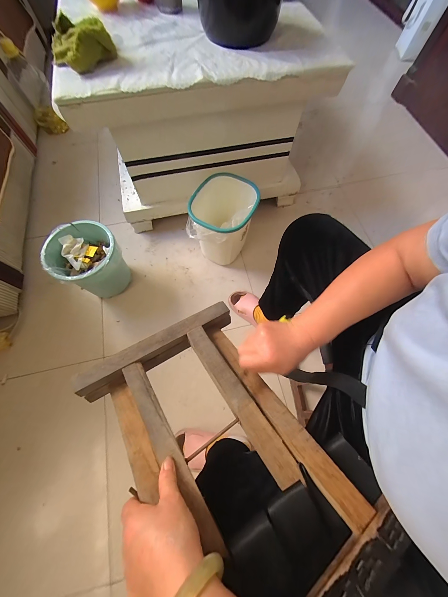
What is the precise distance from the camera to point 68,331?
2.699 ft

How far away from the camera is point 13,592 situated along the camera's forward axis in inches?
22.51

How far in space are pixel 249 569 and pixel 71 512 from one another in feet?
2.41

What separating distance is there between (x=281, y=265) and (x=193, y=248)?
52.9cm

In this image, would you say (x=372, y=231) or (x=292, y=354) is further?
(x=372, y=231)

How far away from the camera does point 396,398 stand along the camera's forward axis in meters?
0.22

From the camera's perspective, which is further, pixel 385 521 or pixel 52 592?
pixel 52 592

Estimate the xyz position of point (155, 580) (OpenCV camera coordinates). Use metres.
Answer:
(-0.061, 0.248, 0.190)

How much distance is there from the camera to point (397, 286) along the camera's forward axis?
0.32 m

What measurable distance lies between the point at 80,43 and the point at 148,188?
0.37 meters

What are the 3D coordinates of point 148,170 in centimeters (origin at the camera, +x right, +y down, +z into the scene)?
(-26.6, -45.4, 76.6)

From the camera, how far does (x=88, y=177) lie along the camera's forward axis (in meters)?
1.29

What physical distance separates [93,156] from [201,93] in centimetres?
107.1

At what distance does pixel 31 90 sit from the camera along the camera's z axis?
1132 millimetres

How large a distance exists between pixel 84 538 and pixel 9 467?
31.7 cm

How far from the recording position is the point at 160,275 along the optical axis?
2.998ft

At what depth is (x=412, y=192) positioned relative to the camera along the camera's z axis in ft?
3.75

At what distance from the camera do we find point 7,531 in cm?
61.4

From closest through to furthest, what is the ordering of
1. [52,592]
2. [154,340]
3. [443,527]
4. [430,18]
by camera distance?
[443,527] → [154,340] → [52,592] → [430,18]

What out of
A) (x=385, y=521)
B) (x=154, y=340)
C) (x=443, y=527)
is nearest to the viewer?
(x=443, y=527)

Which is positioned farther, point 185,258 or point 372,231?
point 372,231

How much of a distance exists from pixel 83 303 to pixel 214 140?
0.77 meters

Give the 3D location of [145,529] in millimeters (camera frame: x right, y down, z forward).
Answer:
(-80, 234, 219)
